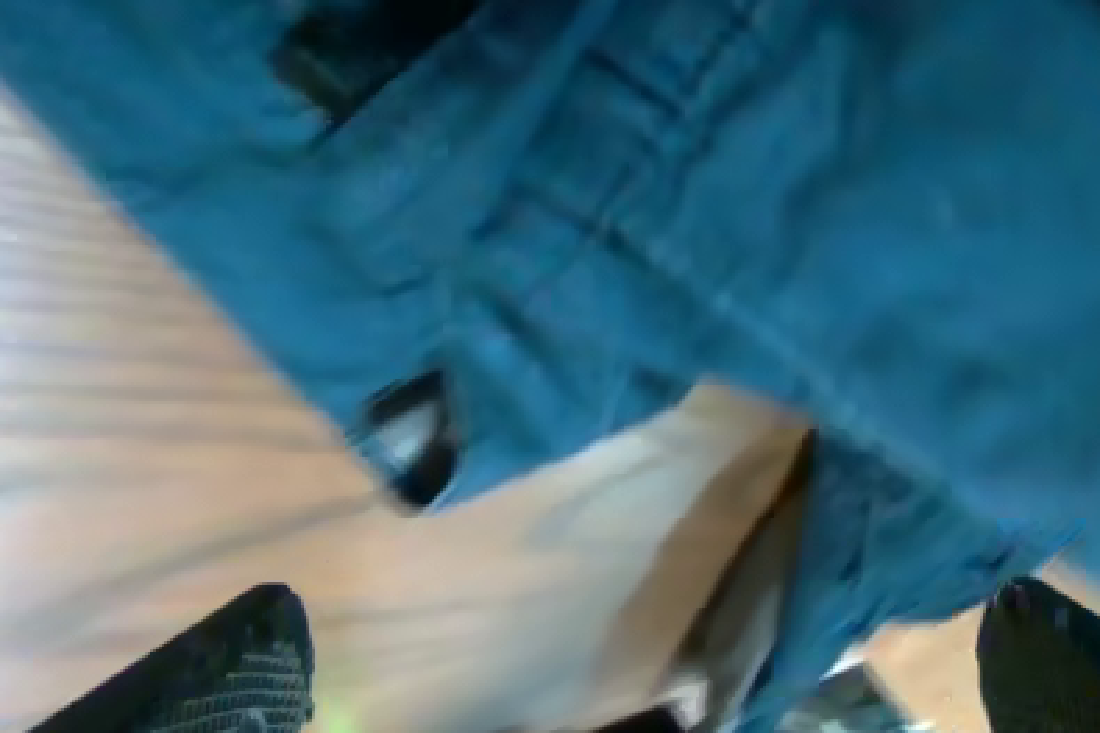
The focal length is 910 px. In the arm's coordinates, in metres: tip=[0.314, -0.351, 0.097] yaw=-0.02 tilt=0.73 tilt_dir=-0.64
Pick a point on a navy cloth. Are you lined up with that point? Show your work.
Navy cloth: at (920, 168)
Where the gripper would land if it went straight down: (292, 151)
Gap right in the picture: about 0.074 m
Gap up in the picture: about 0.006 m
Picture right, in the arm's axes = (cos(yaw), sin(yaw)) = (cos(-0.02), sin(-0.02)) = (1.000, -0.020)
Picture up, in the arm's axes = (-sin(yaw), cos(yaw)) = (0.020, 1.000)
Move = gap right * picture right + gap up * picture up = 0.074 * (1.000, -0.020) + 0.006 * (0.020, 1.000) = (0.074, 0.005) m
Target = tip + move = (0.314, -0.351) + (0.074, 0.005) = (0.388, -0.346) m
Length of the move = sqrt(0.074^2 + 0.005^2) = 0.074 m
Lined up (within 0.02 m)? 0.074 >= 0.02, so no
